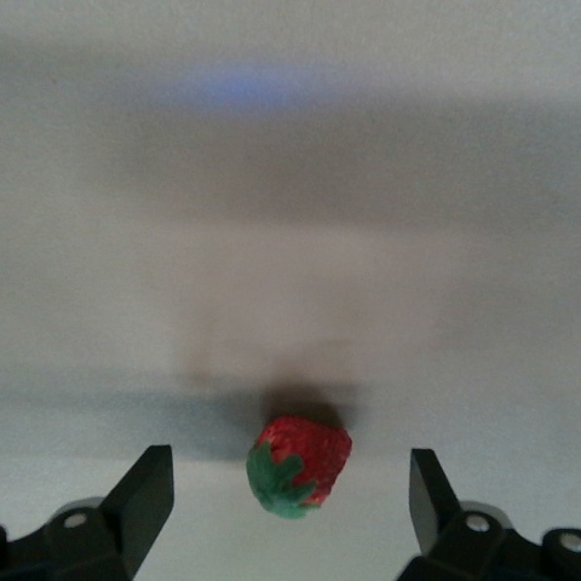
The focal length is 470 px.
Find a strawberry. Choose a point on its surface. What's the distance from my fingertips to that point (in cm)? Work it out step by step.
Where the fingertips would meet: at (295, 462), depth ~ 16.4 cm
Strawberry: at (297, 459), depth ~ 15.2 cm
Ahead = object depth - fingertip depth = 15.2 - 16.4 = -1.2 cm
Right of the fingertips ~ 0.1 cm
Down from the fingertips ~ -0.5 cm
Total distance = sqrt(ahead**2 + right**2 + down**2) = sqrt((-1.2)**2 + 0.1**2 + (-0.5)**2) = 1.3 cm
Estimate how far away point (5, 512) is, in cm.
18.1
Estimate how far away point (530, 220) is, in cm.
14.1
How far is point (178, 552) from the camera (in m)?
0.203
